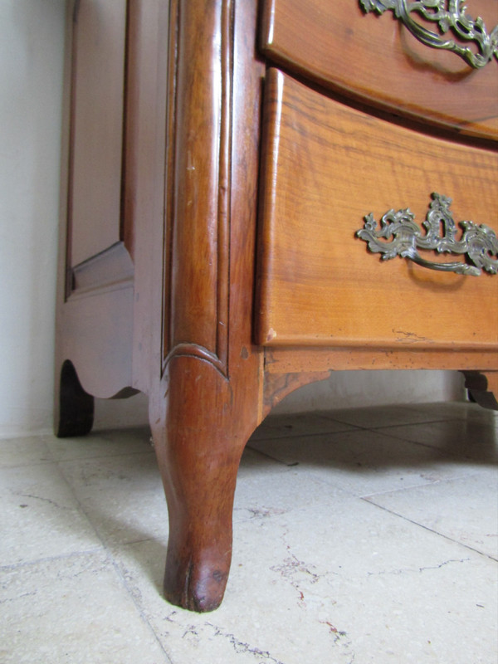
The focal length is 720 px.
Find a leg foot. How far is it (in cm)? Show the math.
Pixel: (198, 481)
Edges: (198, 359), (198, 611)
Apparent span = 611 − 359 = 252 px
True span ≈ 18.5 cm
Distance = focal length × true span ÷ apparent span = 720 × 18.5 ÷ 252 = 52.9 cm
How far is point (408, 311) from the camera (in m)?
0.624
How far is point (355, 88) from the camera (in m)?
0.596
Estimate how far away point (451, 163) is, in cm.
64.8
